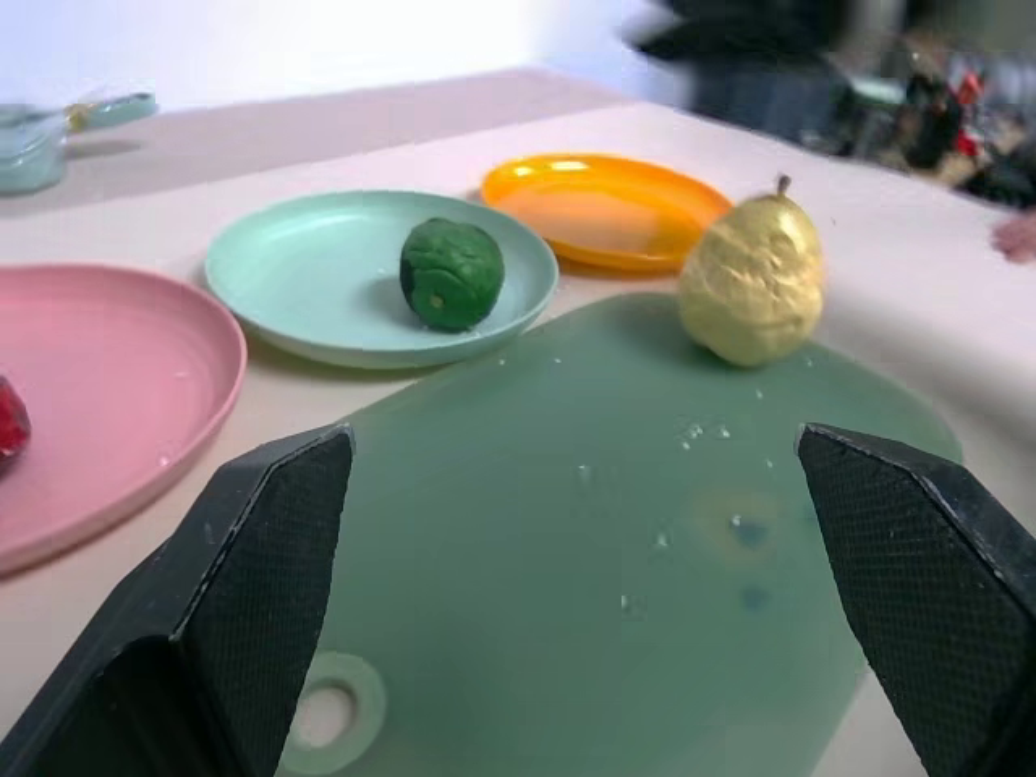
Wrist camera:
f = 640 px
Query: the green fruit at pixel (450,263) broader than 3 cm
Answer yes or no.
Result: yes
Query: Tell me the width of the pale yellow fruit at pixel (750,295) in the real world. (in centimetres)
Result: 7.4 cm
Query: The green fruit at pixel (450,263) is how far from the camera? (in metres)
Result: 0.317 m
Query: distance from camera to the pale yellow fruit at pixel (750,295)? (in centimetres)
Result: 30.3 cm
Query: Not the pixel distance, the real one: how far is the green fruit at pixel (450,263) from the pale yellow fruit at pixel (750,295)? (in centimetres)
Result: 14.5 cm
